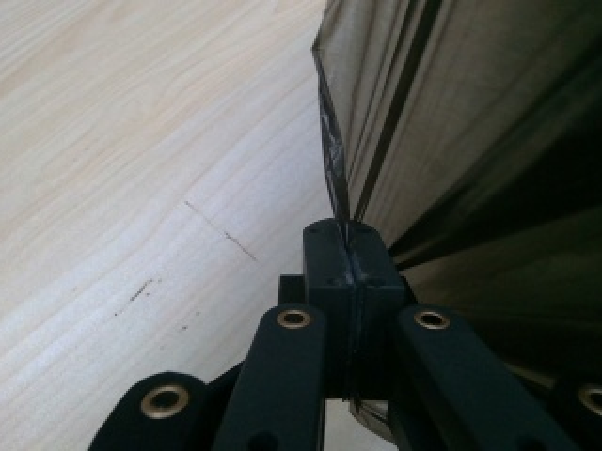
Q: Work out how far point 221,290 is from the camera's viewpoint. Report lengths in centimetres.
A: It's about 18.0 centimetres away.
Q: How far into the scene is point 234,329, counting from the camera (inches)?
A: 6.8 inches from the camera.
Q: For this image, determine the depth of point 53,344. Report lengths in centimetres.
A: Close to 16.8 centimetres.
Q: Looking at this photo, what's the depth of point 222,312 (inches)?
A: It's about 6.9 inches away.
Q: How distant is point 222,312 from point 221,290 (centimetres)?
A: About 1.0 centimetres, straight-line.
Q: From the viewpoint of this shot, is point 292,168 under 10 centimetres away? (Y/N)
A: N
